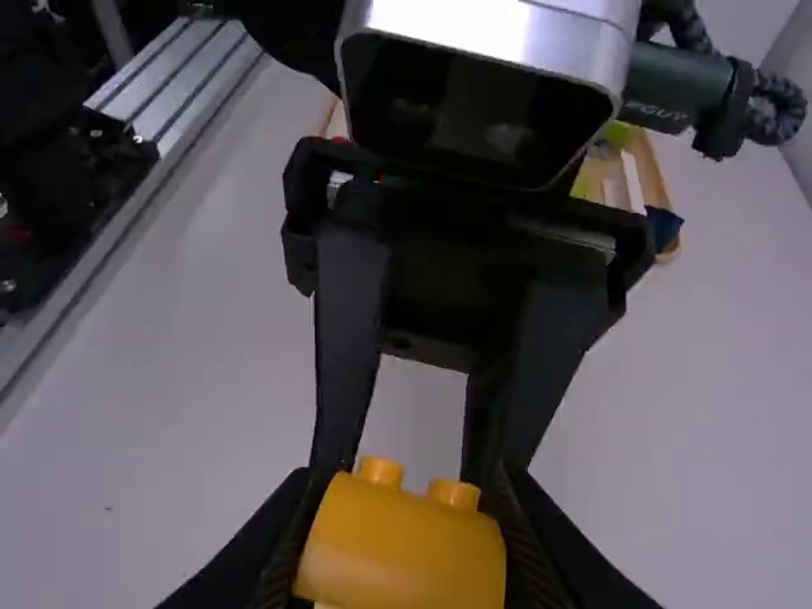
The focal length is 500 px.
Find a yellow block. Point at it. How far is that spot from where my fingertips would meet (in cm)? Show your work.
Where the fingertips would meet: at (411, 492), depth ≈ 9.5 cm
Yellow block: at (399, 546), depth ≈ 7.9 cm
Ahead = object depth - fingertip depth = 7.9 - 9.5 = -1.6 cm
Right of the fingertips ≈ -0.2 cm
Down from the fingertips ≈ 0.3 cm
Distance = √(ahead² + right² + down²) = √((-1.6)² + (-0.2)² + 0.3²) = 1.6 cm
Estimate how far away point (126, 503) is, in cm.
31.1
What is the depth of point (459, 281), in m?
0.138
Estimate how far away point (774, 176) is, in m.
0.580
